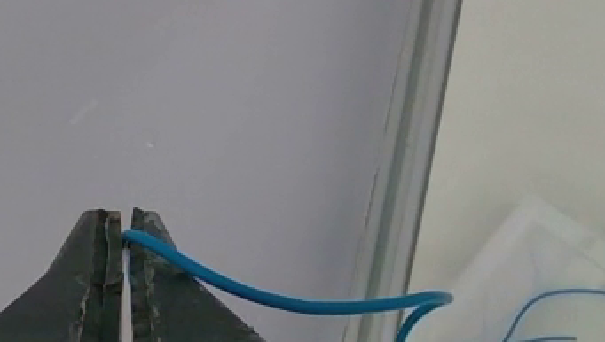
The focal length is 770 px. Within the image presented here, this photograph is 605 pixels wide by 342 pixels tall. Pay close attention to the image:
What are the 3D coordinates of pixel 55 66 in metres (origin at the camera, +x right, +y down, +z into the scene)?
(-0.116, -0.049, 0.348)

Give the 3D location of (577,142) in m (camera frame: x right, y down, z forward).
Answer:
(0.153, -0.017, 0.481)

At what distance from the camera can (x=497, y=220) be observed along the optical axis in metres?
0.493

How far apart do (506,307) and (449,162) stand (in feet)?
0.352

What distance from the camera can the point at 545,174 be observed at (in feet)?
1.594

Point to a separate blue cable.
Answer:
[316,307]

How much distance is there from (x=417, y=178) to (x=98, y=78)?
243mm

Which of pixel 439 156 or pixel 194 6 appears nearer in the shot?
pixel 194 6

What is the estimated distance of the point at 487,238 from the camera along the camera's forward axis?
0.495 m

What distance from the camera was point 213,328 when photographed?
0.088 metres

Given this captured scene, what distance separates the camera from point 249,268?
0.482 meters

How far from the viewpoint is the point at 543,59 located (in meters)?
0.507

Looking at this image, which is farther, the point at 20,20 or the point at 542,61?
the point at 542,61

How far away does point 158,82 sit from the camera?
0.405m

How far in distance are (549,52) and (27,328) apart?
46.7 cm

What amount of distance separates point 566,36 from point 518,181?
9.4 centimetres

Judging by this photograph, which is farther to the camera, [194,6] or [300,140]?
[300,140]

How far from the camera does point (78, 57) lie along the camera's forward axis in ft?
1.176
